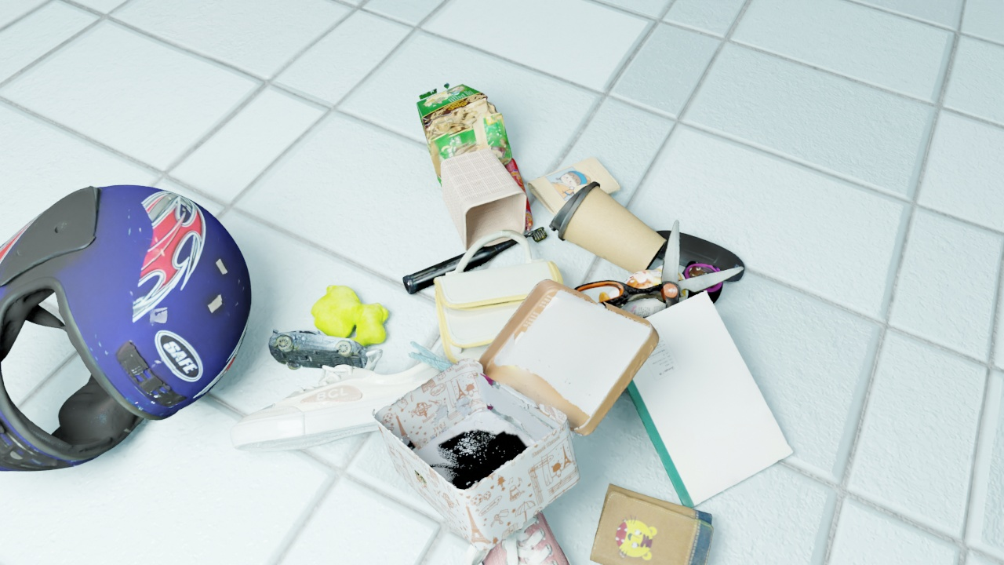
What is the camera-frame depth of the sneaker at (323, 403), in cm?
80.3
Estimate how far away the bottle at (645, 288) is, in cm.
91.7
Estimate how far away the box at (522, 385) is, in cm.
73.0
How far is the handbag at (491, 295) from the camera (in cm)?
91.2
